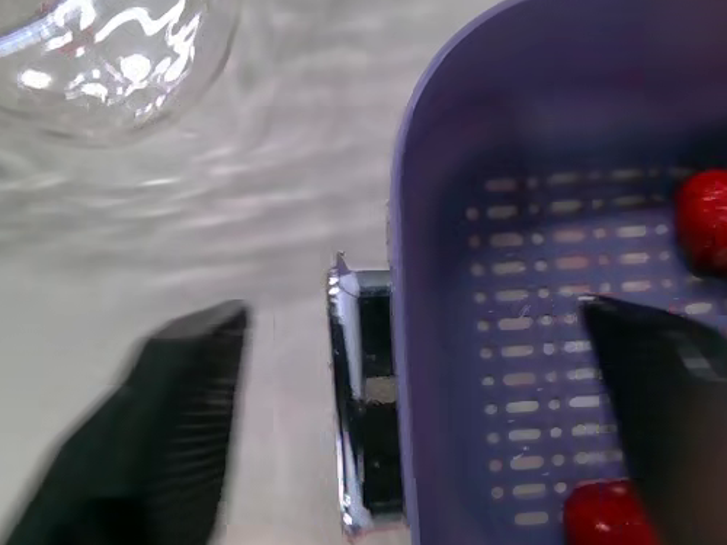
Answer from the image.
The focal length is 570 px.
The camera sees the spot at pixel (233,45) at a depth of 0.158 m.
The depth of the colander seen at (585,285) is 0.148 m.
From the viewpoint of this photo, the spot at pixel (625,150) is 0.146 m away.
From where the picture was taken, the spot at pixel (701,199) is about 0.138 m away.
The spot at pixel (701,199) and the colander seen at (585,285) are 0.034 m apart.
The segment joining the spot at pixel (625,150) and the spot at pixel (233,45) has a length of 0.109 m.
